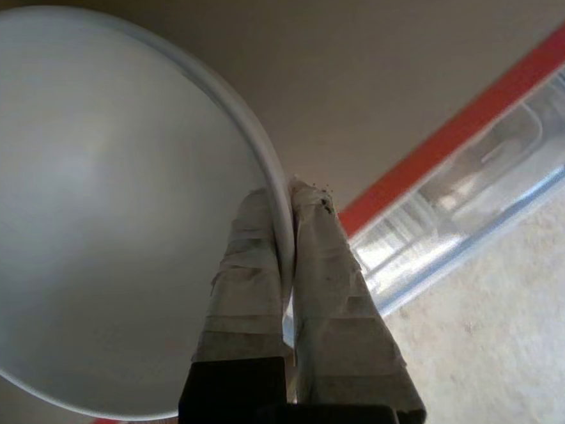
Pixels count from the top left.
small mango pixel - Not found.
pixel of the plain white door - Plain white door not visible.
pixel of the dish - (61, 204)
